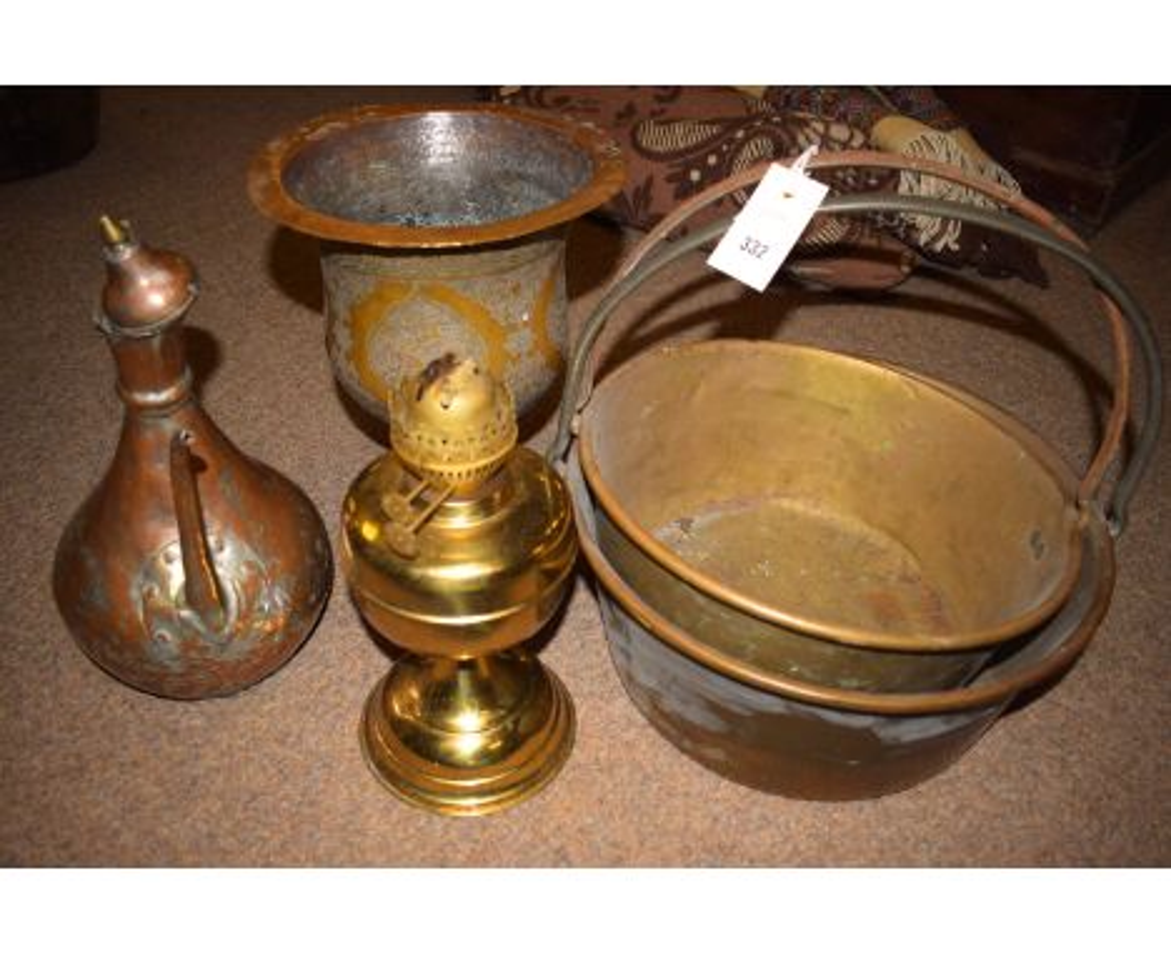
### Check the length of the brass oil lamp seen at <459, 596>.
10.0 inches.

### How wide does the hand have to open to take the brass oil lamp seen at <459, 596>?
4.6 inches.

### In the real world, how wide is the brass vase seen at <183, 516>?
5.8 inches.

### Looking at this photo, what's the depth of the brass oil lamp seen at <459, 596>?
31.9 inches.

